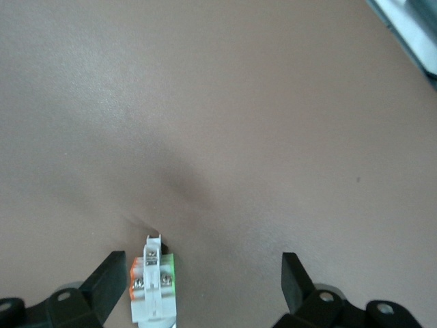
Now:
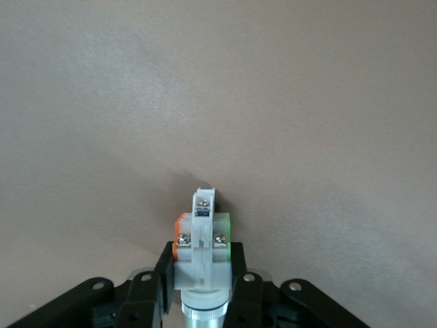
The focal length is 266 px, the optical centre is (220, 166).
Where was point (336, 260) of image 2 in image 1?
[262, 290]
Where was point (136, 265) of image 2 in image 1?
hidden
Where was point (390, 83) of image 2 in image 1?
[312, 163]
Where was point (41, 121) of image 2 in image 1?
[29, 167]
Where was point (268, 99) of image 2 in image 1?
[224, 167]
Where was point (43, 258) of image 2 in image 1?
[18, 285]
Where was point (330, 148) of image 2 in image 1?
[266, 207]
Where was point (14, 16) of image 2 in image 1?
[15, 74]
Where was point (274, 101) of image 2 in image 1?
[229, 169]
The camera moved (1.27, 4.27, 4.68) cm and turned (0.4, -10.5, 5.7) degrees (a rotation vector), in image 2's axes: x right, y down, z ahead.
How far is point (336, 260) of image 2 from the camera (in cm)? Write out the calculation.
In image 1: (262, 290)
Lens distortion: small
With the camera's turn undone = (262, 290) rotated by (-0.4, 10.5, -5.7) degrees = (327, 291)
Parallax in y = 291 - 260 = 31 px
Pixels from centre = 291 - 166 = 125 px
Depth = (focal length * move down - pixels from centre * move ahead) / parallax = (266 * 4.27 - 125 * 4.68) / 31 = (1135.82 - 585) / 31 = 550.82 / 31 = 17.8 cm
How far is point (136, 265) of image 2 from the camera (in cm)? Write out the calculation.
In image 1: hidden, so can't triangulate
Estimated depth ≈ 17.3 cm
